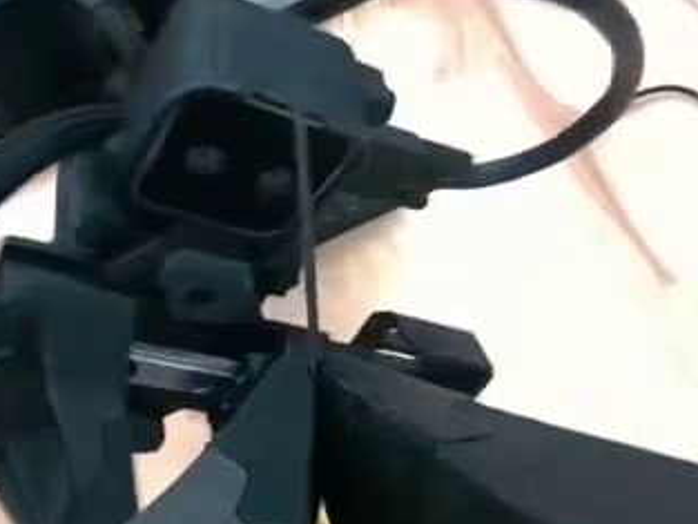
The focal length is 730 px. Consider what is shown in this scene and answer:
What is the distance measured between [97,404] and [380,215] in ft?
0.829

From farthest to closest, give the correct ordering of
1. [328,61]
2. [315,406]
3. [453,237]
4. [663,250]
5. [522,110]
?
[522,110], [453,237], [663,250], [328,61], [315,406]

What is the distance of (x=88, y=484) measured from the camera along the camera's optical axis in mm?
130

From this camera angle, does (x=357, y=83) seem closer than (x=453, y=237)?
Yes

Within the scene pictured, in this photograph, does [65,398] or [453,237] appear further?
[453,237]

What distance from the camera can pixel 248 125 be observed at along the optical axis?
152 millimetres

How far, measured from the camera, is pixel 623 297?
1.000 feet

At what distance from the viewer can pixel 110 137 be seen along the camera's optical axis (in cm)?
16.5

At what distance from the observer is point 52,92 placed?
0.651 feet

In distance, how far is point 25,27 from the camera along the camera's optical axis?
0.182m

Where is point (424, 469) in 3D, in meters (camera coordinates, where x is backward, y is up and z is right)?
(-0.065, -0.018, 0.006)

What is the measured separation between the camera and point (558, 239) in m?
0.332

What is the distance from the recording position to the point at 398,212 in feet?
1.230

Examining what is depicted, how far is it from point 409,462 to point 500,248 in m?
0.278

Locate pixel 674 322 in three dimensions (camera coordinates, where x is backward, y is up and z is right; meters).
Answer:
(-0.292, -0.023, 0.120)

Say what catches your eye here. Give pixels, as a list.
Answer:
- thin black zip tie (304, 235)

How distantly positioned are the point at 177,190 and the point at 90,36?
0.068 m

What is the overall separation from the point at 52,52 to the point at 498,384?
208 mm
